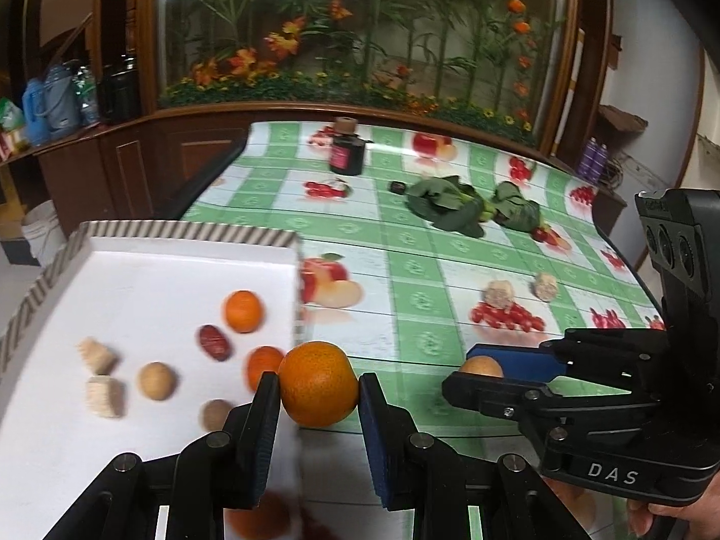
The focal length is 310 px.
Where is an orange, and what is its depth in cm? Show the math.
Location: (316, 378)
Opposite edges: (300, 345), (333, 423)
Size in pixels = sqrt((333 - 300)**2 + (423 - 345)**2) = 85 px
Real size ~ 3.2 cm
Depth = focal length * real size / size in pixels = 310 * 3.2 / 85 = 11.7 cm
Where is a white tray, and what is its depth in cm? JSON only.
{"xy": [139, 286], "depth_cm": 24.1}
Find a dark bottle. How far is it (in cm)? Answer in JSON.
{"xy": [347, 147], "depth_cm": 43.1}
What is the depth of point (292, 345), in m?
0.211
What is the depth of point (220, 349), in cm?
20.1
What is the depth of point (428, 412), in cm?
19.6
